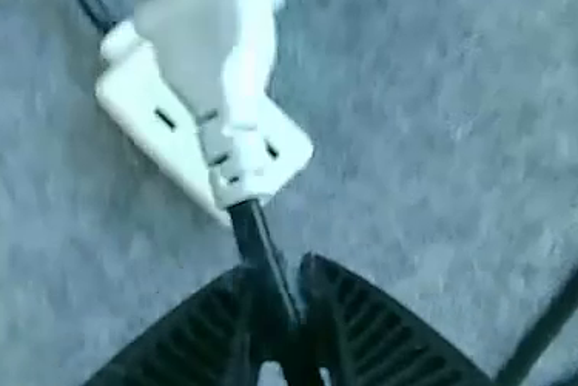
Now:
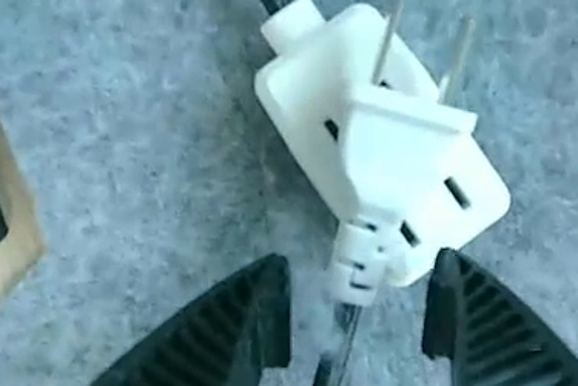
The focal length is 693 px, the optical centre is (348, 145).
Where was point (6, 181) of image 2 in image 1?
out of view
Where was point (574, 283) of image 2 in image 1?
[392, 190]
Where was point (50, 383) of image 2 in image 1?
out of view
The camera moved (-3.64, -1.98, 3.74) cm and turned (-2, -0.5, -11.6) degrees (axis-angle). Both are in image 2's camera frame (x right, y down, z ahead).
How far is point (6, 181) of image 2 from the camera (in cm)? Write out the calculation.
Same point in image 1: out of view, so can't triangulate
Estimated depth ≈ 14.0 cm
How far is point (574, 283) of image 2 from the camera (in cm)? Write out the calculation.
Same point in image 1: (392, 190)
Lens distortion: small
With the camera's turn undone = (392, 190) rotated by (2, 0.5, 11.6) degrees = (390, 174)
Disparity in x = 390 - 574 = -184 px
Pixels from centre = 390 - 348 = 42 px
Depth = (focal length · move right - pixels from centre · move ahead) / disparity = (693 · (-3.64) - 42 · 3.74) / (-184) = (-2522.52 - 157.08) / (-184) = -2679.6 / (-184) = 14.6 cm
